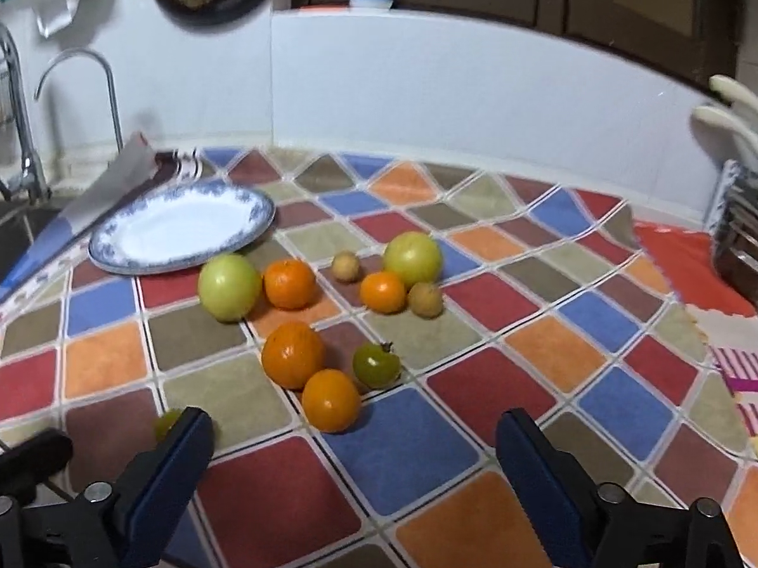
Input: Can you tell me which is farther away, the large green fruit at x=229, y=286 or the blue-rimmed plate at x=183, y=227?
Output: The blue-rimmed plate
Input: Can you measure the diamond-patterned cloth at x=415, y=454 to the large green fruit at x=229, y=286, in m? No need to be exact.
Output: 0.17 metres
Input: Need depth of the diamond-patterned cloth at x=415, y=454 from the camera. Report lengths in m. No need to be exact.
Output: 0.21 metres
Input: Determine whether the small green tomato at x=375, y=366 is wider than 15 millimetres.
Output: Yep
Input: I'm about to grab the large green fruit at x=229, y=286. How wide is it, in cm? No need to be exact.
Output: 5 centimetres
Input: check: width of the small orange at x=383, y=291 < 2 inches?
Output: Yep
